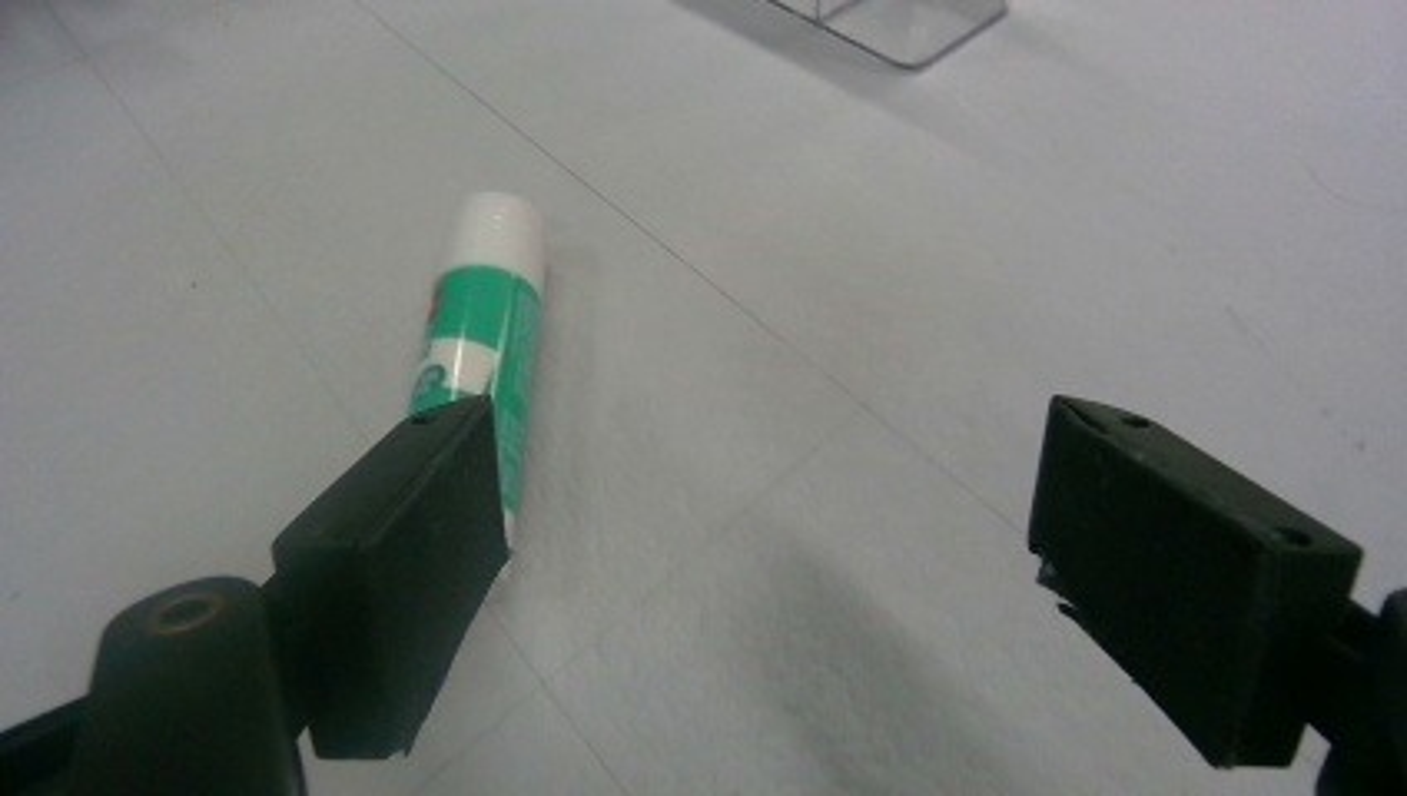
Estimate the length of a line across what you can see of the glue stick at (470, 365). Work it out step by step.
Physical size ≈ 2.2 cm
Edges: (422, 360), (528, 372)
Apparent size = √((528 - 422)² + (372 - 360)²) = 107 px
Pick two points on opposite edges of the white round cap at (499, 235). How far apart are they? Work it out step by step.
Physical size ≈ 2.1 cm
Edges: (458, 221), (543, 250)
Apparent size = √((543 - 458)² + (250 - 221)²) = 90 px
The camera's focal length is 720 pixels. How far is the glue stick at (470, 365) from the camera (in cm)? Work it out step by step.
Distance = focal length × physical size / apparent size = 720 × 2.2 / 107 = 14.8 cm
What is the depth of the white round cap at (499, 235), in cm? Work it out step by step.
Distance = focal length × physical size / apparent size = 720 × 2.1 / 90 = 16.8 cm
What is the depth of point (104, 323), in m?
0.197
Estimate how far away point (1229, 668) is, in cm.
6.7
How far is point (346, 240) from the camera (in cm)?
21.0
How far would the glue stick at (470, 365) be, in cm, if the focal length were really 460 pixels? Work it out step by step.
Distance = focal length × physical size / apparent size = 460 × 2.2 / 107 = 9.5 cm
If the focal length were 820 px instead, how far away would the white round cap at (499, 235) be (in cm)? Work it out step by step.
Distance = focal length × physical size / apparent size = 820 × 2.1 / 90 = 19.1 cm
